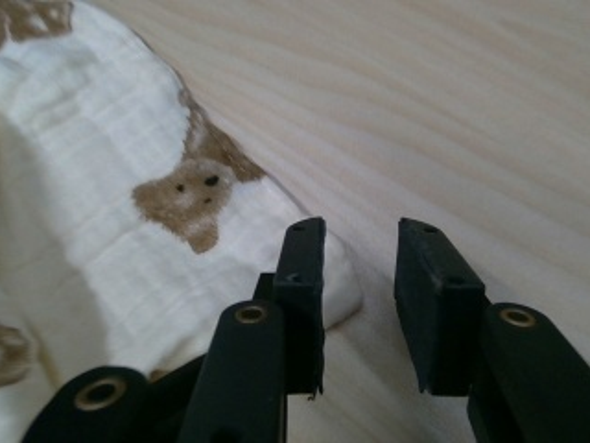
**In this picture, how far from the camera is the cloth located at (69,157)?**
6.3 inches

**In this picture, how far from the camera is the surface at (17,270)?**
5.6 inches

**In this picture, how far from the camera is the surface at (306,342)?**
2.8 inches

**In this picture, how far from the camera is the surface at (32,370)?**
4.6 inches

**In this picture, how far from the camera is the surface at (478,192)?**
5.2 inches

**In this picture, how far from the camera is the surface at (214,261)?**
5.3 inches

